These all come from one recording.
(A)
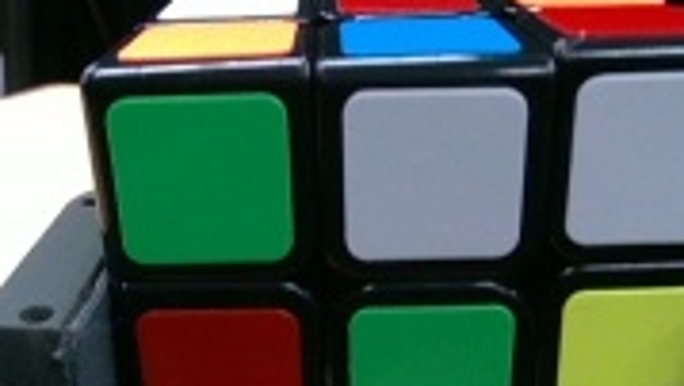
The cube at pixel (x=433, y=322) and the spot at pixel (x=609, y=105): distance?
1.0 inches
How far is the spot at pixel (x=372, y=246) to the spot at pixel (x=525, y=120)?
0.7 inches
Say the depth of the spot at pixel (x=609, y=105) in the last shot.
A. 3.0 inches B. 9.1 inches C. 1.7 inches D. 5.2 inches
A
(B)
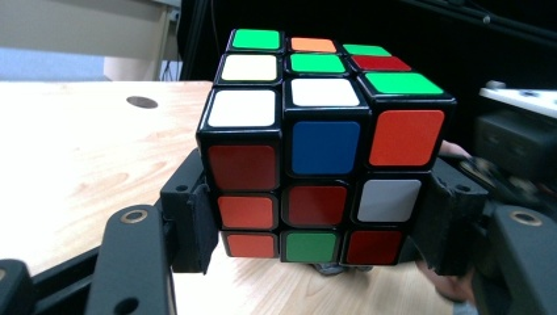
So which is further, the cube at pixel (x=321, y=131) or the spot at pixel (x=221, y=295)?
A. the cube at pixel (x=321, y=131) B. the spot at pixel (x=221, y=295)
B
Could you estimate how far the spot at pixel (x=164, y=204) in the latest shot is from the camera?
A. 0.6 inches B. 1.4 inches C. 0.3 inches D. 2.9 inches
D
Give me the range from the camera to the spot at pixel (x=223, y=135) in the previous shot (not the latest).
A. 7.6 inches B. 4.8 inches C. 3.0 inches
C
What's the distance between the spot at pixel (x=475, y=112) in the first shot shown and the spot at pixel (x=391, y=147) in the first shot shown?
0.3 inches
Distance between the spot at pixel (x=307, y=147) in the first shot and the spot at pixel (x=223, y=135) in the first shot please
0.3 inches
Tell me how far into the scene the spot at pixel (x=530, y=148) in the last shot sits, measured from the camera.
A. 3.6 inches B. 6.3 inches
B
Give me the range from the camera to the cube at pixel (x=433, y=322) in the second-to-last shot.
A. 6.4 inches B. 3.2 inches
B
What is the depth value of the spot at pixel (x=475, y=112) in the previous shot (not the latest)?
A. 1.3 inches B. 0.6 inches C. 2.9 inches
C
